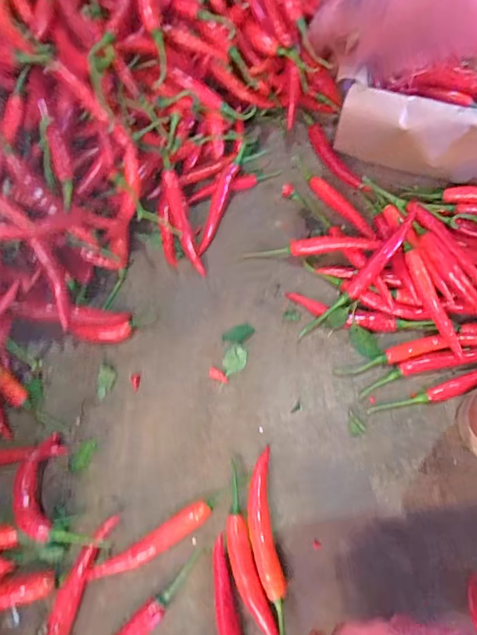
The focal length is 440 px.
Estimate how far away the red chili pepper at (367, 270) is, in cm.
49.9
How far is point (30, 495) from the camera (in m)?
0.426
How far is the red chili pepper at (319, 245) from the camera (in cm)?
52.3
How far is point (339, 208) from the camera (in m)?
0.549
